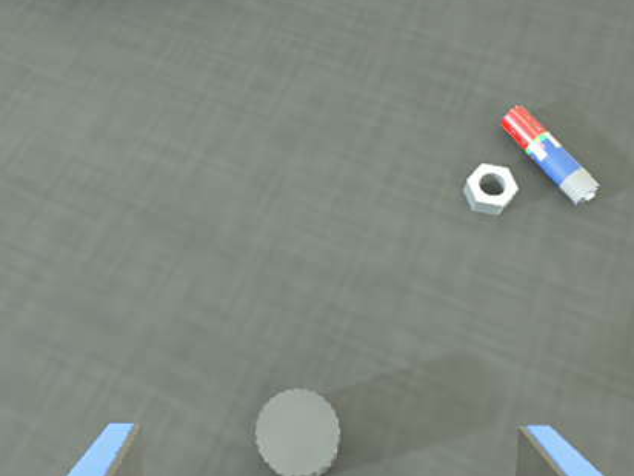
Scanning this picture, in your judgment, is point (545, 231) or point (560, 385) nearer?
point (560, 385)

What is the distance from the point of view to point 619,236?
0.237 meters

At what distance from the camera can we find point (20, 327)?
8.89 inches

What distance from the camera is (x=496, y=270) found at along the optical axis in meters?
0.232

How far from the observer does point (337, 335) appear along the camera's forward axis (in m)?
0.223

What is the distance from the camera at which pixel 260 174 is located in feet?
0.823

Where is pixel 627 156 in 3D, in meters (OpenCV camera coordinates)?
(0.122, -0.032, 0.251)

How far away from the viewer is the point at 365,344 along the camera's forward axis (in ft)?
0.726

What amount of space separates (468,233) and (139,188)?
0.429 ft

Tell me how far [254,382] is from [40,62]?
17.6 centimetres

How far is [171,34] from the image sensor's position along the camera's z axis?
0.282 metres

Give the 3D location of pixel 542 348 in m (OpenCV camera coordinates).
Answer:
(0.078, 0.039, 0.220)

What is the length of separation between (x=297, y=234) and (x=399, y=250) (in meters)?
0.039

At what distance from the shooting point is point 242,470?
0.670ft

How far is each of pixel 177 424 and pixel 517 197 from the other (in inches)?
5.97
